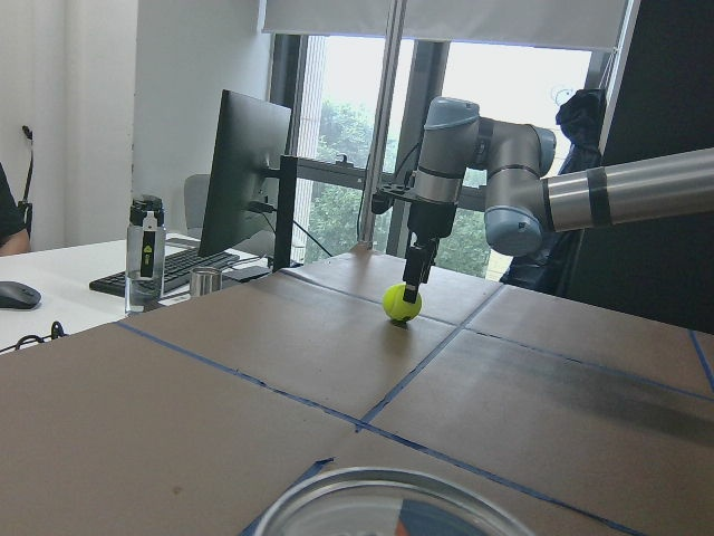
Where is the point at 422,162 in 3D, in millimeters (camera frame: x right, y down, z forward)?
(96, -161, 770)

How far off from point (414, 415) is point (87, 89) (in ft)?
7.178

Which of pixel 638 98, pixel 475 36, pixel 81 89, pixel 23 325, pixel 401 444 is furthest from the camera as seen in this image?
pixel 475 36

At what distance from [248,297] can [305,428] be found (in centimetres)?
41.6

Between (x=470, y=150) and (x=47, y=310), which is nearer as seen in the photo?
(x=470, y=150)

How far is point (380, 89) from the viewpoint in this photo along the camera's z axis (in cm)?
131.7

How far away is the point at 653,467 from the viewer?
56.7cm

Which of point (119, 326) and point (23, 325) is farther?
point (23, 325)

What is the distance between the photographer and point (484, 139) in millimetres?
757

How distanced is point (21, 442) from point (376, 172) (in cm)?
103.3

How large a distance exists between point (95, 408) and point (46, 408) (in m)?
0.045

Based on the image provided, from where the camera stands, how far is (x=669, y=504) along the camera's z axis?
1.654 ft

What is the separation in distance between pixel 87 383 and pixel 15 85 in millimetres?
2314

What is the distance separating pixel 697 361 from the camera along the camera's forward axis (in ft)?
3.040

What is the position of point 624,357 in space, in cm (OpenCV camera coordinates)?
(45.9, 14.9, 89.2)

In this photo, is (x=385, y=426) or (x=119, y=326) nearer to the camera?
(x=385, y=426)

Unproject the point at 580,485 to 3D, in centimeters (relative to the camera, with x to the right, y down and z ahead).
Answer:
(22.2, 21.3, 51.6)

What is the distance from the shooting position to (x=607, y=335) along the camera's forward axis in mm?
997

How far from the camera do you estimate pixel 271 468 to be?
476 mm

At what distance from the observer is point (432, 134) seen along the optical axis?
0.749 metres

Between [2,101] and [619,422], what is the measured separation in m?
2.741

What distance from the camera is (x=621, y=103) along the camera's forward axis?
190.0cm

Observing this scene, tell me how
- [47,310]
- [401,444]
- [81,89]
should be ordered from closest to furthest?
[401,444], [47,310], [81,89]
